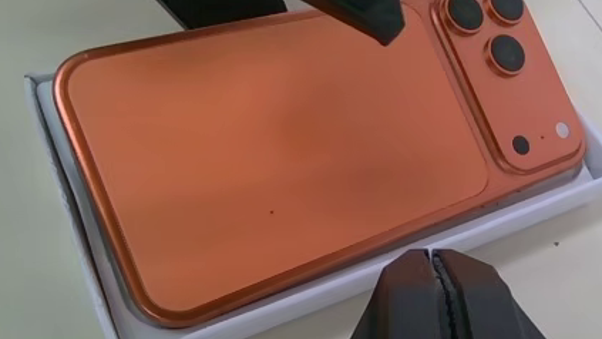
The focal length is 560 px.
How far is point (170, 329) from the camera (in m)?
0.146
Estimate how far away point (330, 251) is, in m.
0.160
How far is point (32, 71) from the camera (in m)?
0.185
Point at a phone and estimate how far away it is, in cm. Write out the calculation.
Pixel: (256, 155)
Opposite edges: (279, 15), (371, 254)
Apparent size = √((371 − 279)² + (254 − 15)²) = 256 px
Physical size ≈ 7.8 cm
Distance = focal length × physical size ÷ apparent size = 560 × 7.8 ÷ 256 = 17.1 cm
